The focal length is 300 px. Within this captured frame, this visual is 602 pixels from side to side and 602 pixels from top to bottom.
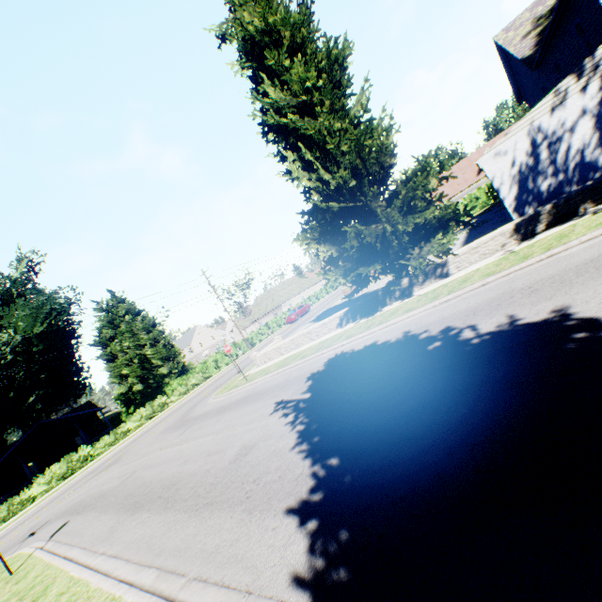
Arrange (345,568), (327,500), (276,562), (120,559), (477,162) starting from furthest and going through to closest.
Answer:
(477,162) → (120,559) → (327,500) → (276,562) → (345,568)

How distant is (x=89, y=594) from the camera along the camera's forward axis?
5.04m

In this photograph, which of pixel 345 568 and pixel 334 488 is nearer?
pixel 345 568

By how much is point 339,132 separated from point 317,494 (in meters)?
12.2

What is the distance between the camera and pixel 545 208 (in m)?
9.72

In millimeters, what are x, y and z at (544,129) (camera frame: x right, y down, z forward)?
(9460, -6679, 11711)

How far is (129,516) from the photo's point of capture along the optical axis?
7.72 metres

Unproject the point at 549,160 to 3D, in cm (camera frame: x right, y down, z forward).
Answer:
(985, -557, 1191)

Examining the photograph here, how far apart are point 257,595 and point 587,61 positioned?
17.4m

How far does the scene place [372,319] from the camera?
12.6m

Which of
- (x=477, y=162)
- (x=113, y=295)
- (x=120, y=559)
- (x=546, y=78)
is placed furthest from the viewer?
(x=113, y=295)

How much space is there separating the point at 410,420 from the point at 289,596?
262 cm

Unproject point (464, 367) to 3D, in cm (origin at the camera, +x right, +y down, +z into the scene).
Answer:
(276, 112, 510)

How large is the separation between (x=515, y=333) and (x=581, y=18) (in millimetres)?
14817

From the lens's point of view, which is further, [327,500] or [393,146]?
[393,146]

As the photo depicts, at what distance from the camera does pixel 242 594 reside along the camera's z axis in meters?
3.37

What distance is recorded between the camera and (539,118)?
1168 centimetres

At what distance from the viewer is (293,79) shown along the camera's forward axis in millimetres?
11719

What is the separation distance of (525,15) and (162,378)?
50.8 m

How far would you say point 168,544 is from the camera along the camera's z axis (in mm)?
5312

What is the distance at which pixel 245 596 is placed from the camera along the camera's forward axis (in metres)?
3.31

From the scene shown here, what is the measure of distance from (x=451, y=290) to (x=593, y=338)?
5987 millimetres

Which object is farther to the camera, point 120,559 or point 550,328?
point 120,559
